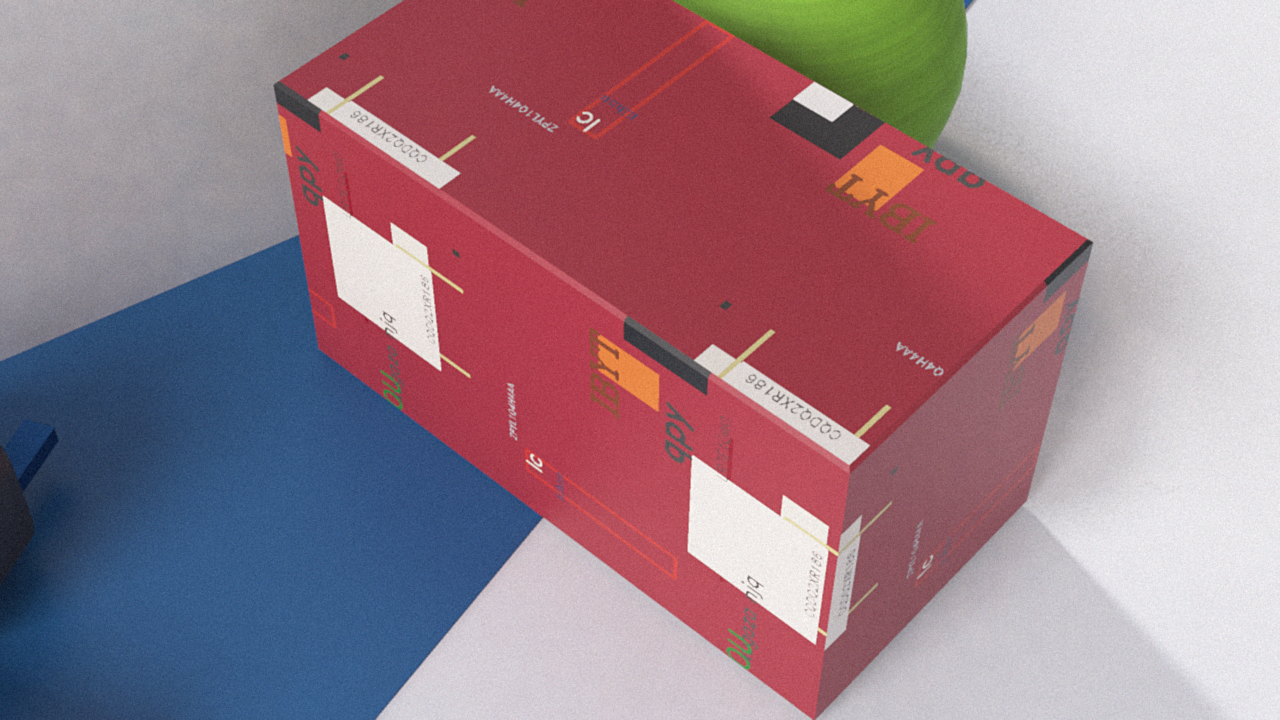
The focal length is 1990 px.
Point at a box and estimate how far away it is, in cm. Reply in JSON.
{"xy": [684, 309], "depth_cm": 31.6}
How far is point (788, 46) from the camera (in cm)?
37.9
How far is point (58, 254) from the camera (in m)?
0.39
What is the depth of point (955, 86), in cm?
40.3
